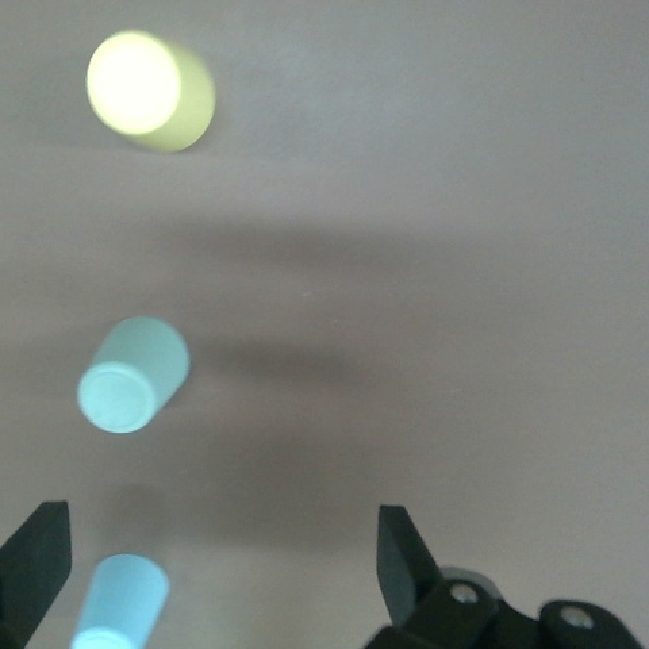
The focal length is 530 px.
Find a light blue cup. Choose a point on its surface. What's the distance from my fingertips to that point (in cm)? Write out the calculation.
Where the fingertips would meet: at (229, 517), depth ≈ 16.4 cm
Light blue cup: at (139, 365), depth ≈ 37.3 cm
Forward = object depth - fingertip depth = 37.3 - 16.4 = 20.9 cm
Right of the fingertips ≈ -7.8 cm
Down from the fingertips ≈ -3.2 cm
Distance = √(forward² + right² + down²) = √(20.9² + (-7.8)² + (-3.2)²) = 22.5 cm
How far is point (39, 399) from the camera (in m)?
0.47
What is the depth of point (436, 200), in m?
0.40
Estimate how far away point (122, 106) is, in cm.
31.1
